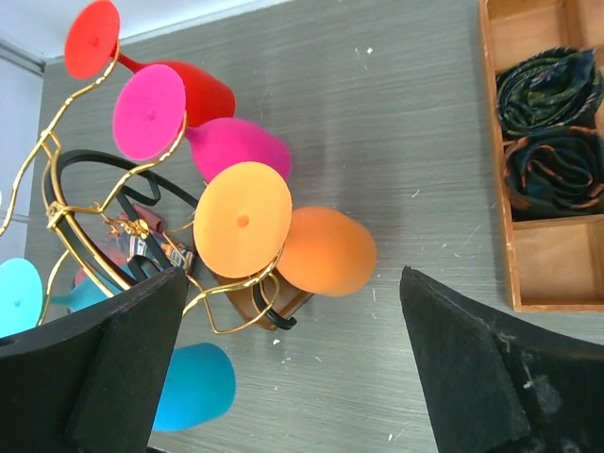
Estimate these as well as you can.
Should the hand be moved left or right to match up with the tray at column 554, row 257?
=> right
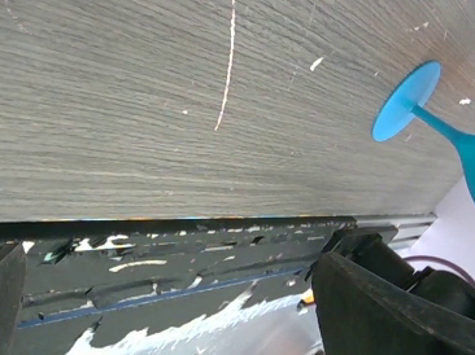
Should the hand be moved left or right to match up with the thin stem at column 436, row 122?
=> right
